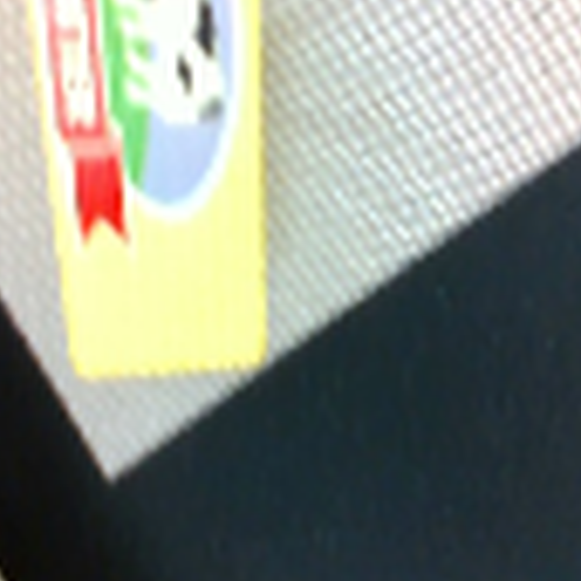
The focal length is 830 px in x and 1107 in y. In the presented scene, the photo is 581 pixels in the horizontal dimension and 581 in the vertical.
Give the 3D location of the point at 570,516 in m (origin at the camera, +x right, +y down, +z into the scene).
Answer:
(0.057, 0.034, 0.171)

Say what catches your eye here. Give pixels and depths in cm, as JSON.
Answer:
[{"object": "dark tabletop", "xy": [502, 495], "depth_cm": 17.0}]

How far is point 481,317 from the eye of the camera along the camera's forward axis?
0.514 ft

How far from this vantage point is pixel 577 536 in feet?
0.57

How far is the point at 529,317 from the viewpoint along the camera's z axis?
156 millimetres

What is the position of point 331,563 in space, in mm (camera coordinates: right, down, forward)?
(9, 43, 177)

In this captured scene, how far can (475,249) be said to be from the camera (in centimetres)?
15.2

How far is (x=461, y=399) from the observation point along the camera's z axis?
16.2cm

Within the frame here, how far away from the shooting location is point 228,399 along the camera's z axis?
0.16 meters

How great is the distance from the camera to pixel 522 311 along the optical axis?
156 mm

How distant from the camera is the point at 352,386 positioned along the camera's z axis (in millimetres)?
162
